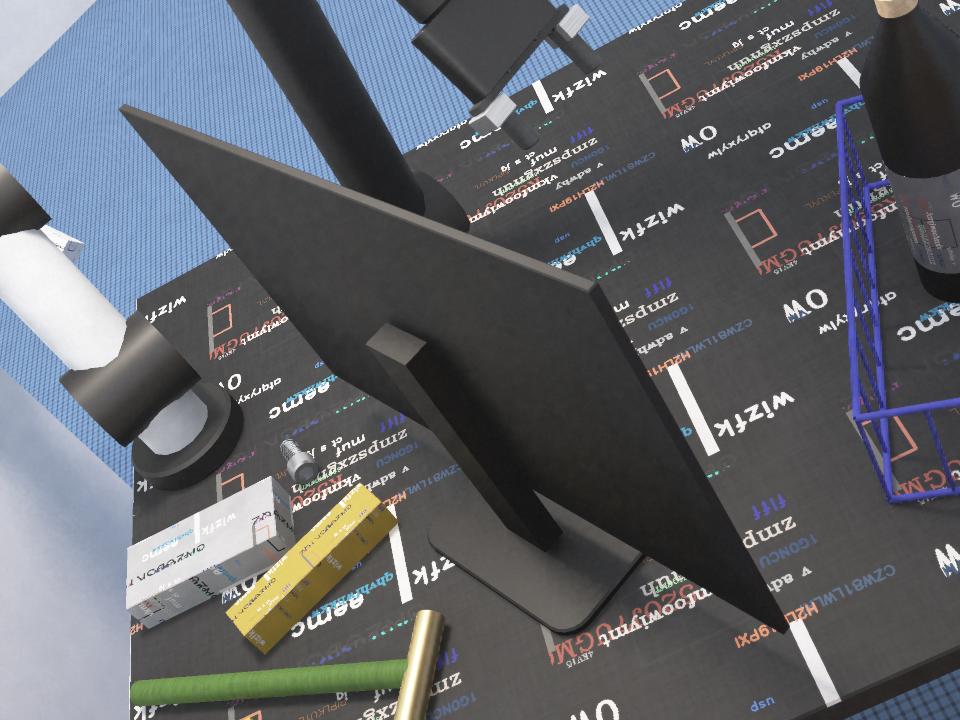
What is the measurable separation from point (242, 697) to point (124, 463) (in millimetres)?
1518

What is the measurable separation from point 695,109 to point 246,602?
762mm

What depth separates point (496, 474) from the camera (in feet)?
3.55

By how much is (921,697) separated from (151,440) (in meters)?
0.98

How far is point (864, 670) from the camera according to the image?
3.142ft

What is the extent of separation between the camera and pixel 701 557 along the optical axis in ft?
3.01

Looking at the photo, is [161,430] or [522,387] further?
[161,430]

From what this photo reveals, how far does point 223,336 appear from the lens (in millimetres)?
1635

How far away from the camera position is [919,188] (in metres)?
1.05

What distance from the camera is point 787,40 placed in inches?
59.39

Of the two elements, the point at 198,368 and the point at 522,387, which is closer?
the point at 522,387

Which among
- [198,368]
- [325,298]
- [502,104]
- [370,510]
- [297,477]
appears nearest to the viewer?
[502,104]

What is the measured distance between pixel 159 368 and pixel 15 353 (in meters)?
1.91

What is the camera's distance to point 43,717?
1539 mm

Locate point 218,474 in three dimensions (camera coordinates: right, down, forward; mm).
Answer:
(-299, 131, 1456)

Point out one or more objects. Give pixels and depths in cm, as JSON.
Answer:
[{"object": "bolt", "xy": [299, 462], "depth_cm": 135.7}, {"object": "hammer", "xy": [316, 678], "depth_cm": 116.0}]

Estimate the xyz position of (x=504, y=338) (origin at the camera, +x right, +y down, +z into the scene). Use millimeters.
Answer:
(16, -14, 848)

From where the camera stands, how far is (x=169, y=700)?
48.66 inches
